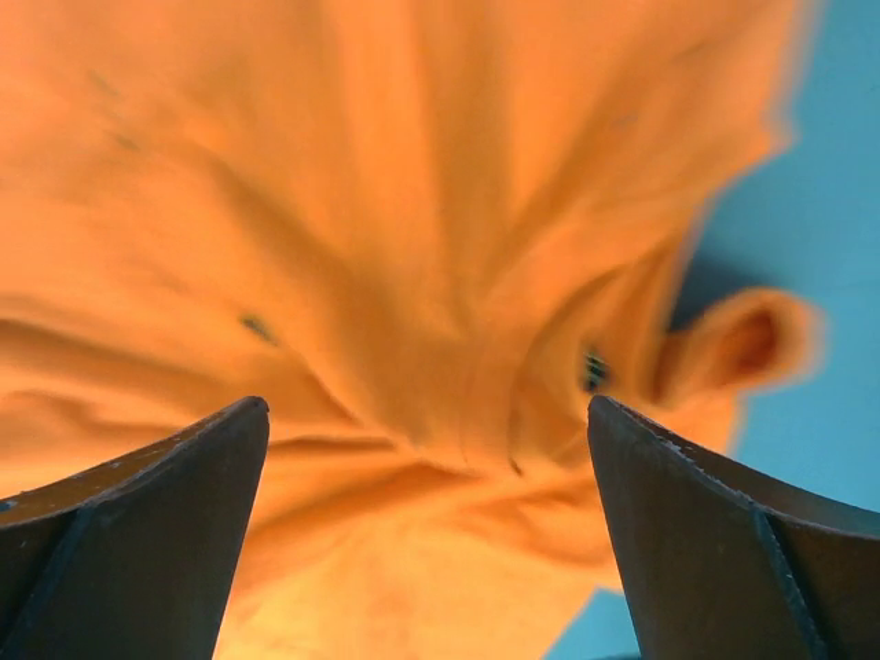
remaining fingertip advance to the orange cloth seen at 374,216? 5.7 cm
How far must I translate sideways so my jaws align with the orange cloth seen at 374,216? left by 1.7 cm
